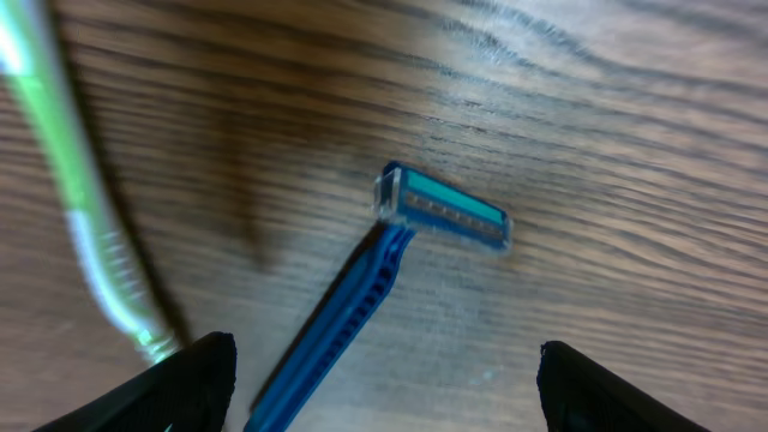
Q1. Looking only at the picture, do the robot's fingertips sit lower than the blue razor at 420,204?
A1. yes

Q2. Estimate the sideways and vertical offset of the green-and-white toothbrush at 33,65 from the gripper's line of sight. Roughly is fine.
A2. left 8 centimetres, up 6 centimetres

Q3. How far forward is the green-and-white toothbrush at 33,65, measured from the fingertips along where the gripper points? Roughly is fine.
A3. roughly 2 centimetres

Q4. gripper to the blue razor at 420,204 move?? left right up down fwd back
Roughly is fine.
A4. right 1 centimetre, up 4 centimetres, forward 0 centimetres

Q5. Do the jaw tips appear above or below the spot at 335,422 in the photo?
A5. above

